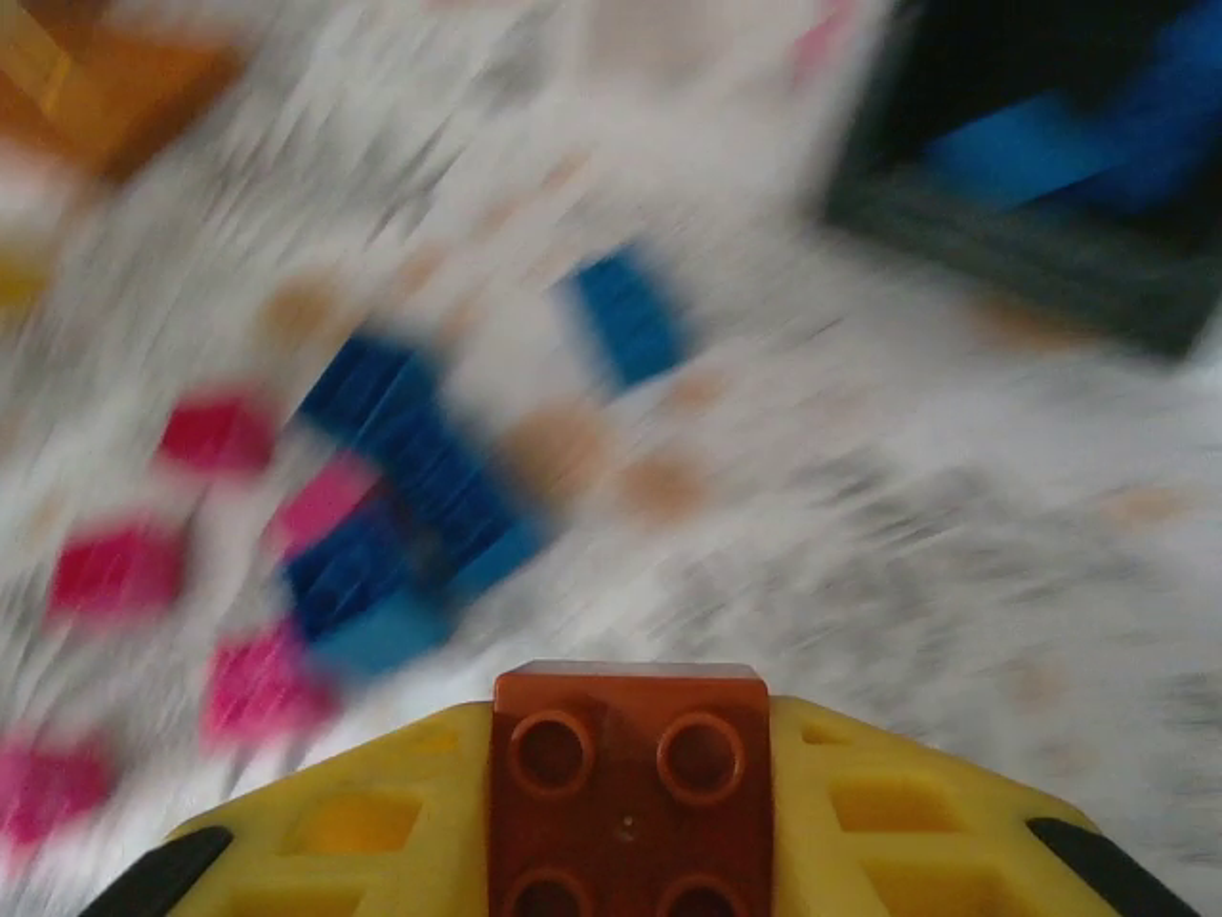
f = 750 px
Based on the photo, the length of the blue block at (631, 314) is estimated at 4.9 centimetres.
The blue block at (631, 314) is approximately 2.8 centimetres in width.
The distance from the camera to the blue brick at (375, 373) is 26.7 centimetres.
